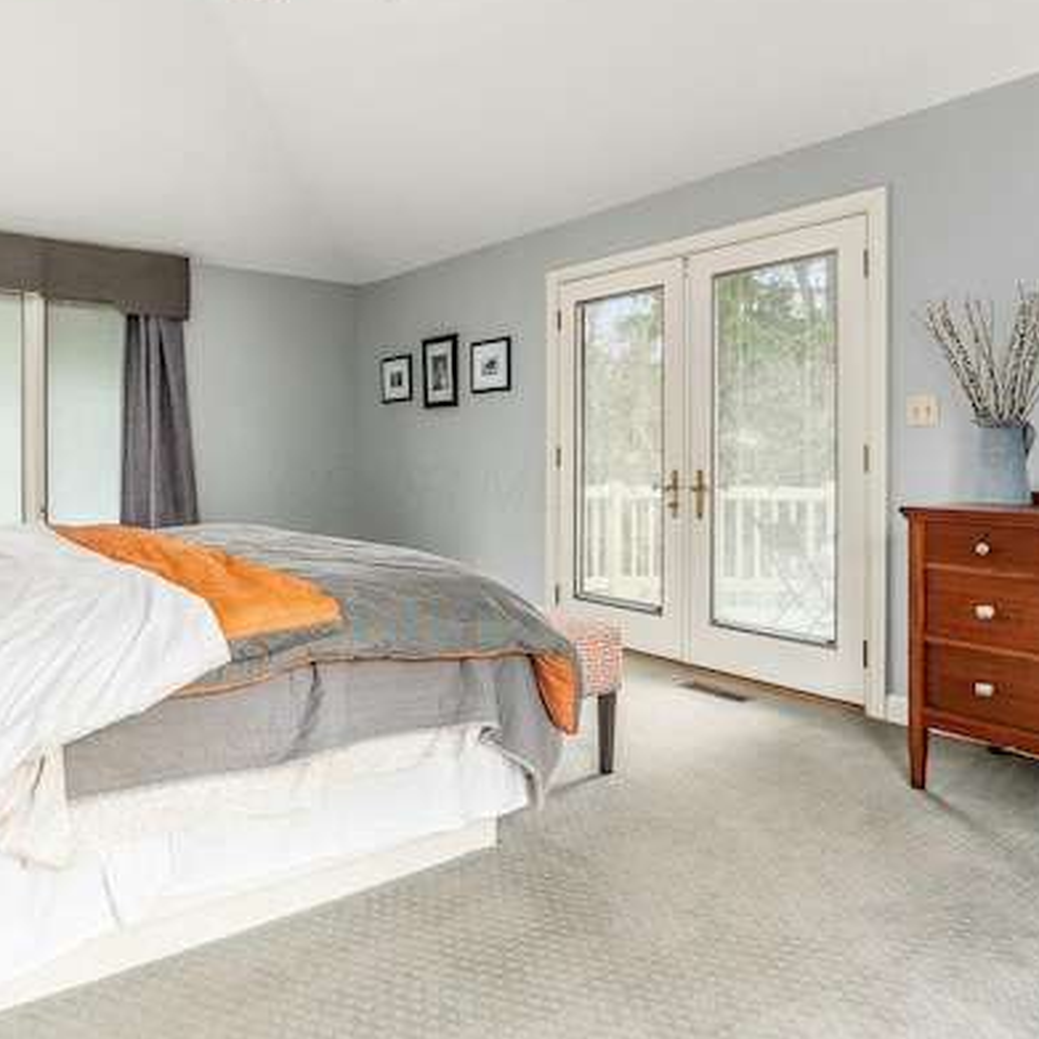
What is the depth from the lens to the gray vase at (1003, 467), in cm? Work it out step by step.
Edge pixels: (1003, 419), (1003, 505)
Physical size parallel to the image plane ≈ 26.7 cm
Size in the image = 505 − 419 = 86 px
Focal length ≈ 870 px
Depth = focal length × physical size / size in the image = 870 × 26.7 / 86 = 270.1 cm
